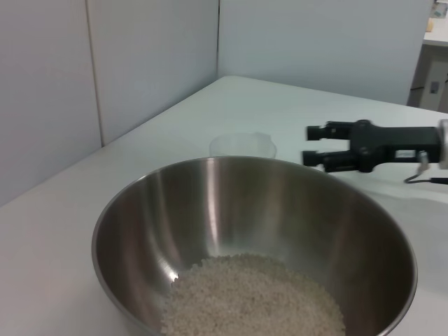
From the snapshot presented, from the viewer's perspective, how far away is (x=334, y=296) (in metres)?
0.352

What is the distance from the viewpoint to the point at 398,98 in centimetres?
82.6

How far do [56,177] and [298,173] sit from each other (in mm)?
299

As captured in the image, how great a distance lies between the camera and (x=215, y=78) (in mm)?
895

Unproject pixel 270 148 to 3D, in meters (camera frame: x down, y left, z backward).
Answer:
(-0.031, -0.074, -0.611)

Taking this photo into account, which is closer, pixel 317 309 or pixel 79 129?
pixel 317 309

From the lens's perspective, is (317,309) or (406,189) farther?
(406,189)

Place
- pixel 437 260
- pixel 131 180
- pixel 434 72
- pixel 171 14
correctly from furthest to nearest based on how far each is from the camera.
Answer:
1. pixel 434 72
2. pixel 171 14
3. pixel 131 180
4. pixel 437 260

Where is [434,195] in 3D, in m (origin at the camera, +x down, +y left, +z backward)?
(0.031, -0.258, -0.516)

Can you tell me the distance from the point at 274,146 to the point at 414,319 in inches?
12.39

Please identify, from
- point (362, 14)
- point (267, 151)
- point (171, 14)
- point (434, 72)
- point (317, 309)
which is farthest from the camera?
point (434, 72)

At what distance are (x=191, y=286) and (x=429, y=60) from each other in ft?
4.808

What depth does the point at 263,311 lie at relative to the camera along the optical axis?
348 millimetres

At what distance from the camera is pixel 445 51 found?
58.62 inches

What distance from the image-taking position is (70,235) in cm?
42.5

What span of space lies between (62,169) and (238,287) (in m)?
0.285

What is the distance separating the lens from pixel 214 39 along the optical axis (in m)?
0.849

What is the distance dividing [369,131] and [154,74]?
13.84 inches

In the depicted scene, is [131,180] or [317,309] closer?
[317,309]

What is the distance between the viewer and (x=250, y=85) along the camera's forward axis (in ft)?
2.775

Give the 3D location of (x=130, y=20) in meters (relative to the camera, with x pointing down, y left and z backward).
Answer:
(-0.202, 0.120, -0.582)

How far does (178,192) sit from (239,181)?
6.1 cm

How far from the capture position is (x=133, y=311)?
1.021 feet
